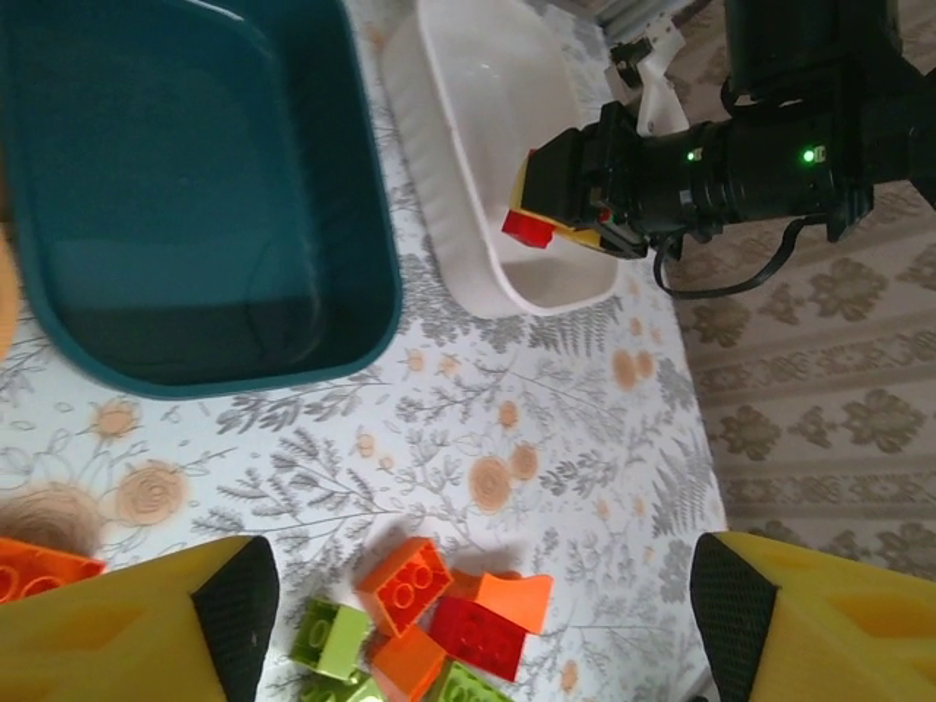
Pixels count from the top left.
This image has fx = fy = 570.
Which side of centre would the orange lego at (31,569) appear on in a copy of this photo wrongly mirrored left-to-right once, left or right?
right
Measuring horizontal pixel position from the image's left edge, is the orange lego at (31,569) nearer to that edge than the lime green brick at (332,632)?
yes
